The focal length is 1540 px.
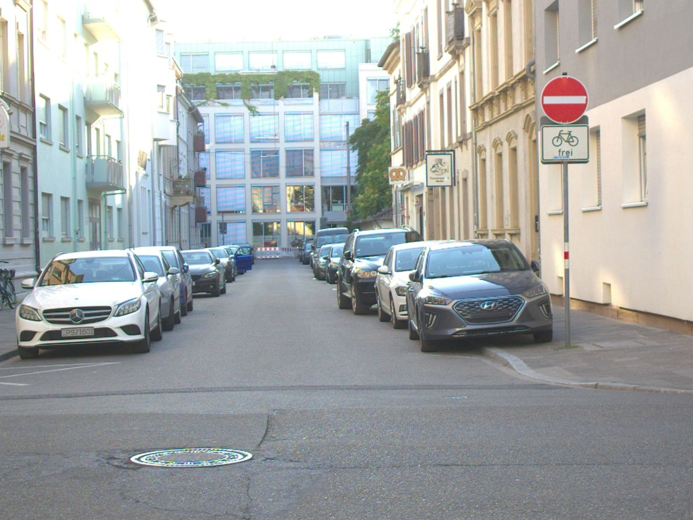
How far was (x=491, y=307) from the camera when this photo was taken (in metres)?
20.0

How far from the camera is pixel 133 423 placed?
12.2m

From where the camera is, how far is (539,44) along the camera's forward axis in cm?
3292

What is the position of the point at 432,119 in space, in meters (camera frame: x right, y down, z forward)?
(3.32, -5.34, 58.94)

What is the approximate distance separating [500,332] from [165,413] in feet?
26.7

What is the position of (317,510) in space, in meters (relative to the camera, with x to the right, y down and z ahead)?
(-0.15, 1.33, 8.21)

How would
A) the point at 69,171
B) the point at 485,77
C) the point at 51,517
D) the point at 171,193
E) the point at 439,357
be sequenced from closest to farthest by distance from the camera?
the point at 51,517 → the point at 439,357 → the point at 485,77 → the point at 69,171 → the point at 171,193

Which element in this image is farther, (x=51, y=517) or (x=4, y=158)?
(x=4, y=158)

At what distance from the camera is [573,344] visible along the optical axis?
802 inches

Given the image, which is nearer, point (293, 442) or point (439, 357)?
point (293, 442)

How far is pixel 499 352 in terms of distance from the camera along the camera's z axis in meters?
20.0

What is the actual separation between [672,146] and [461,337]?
4.09 meters

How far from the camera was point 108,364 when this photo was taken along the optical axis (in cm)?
1977

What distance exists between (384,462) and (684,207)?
1179cm

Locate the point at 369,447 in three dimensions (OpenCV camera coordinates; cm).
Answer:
(15, 125, 1036)

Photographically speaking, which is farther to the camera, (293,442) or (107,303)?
(107,303)

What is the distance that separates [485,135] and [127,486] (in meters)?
33.6

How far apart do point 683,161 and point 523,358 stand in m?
3.87

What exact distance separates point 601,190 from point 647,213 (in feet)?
12.5

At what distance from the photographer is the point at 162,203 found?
72.4 m

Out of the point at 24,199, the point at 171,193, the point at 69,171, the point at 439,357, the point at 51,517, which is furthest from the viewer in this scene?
the point at 171,193

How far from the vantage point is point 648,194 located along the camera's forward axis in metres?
23.4

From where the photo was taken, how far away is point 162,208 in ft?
238
